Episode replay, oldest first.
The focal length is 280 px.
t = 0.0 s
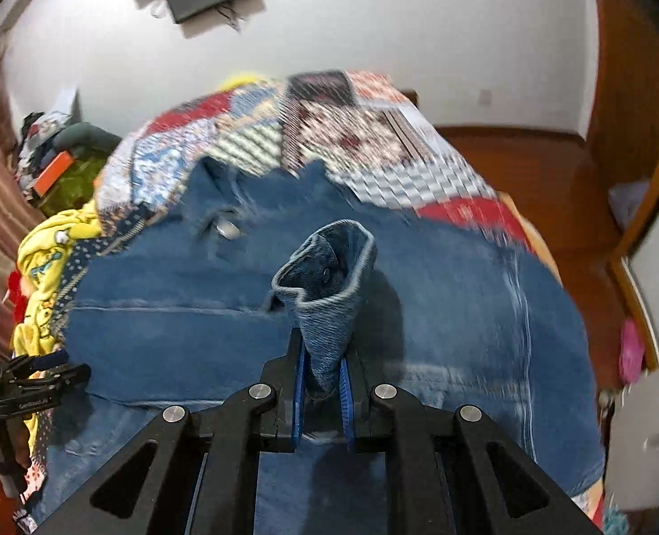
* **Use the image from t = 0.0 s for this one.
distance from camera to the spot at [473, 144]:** 125.6 cm
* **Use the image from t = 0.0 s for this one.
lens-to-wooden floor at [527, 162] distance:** 110.8 cm
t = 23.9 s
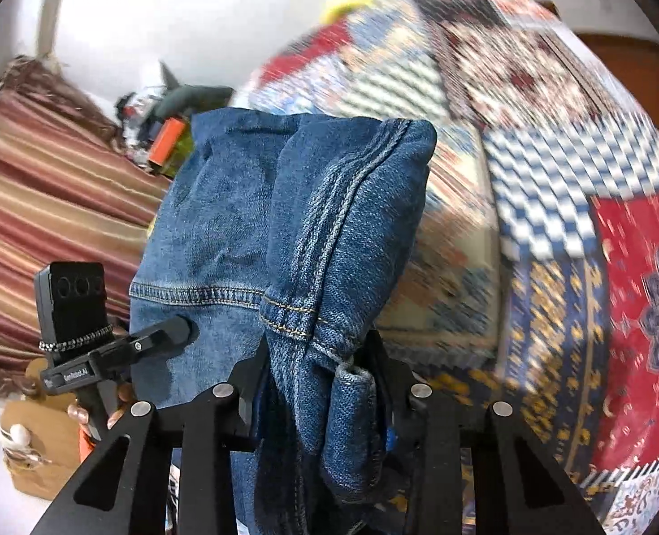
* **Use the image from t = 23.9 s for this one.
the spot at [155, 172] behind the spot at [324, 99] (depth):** 99.7 cm
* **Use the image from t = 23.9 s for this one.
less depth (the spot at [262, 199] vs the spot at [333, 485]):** the spot at [333, 485]
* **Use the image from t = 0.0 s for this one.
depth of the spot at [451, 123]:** 129.1 cm
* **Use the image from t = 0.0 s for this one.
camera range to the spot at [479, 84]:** 107.4 cm
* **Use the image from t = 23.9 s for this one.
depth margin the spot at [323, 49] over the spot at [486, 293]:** 23.4 cm
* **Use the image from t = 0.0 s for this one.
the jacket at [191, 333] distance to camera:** 20.7 cm
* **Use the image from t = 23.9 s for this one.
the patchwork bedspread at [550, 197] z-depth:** 16.3 cm
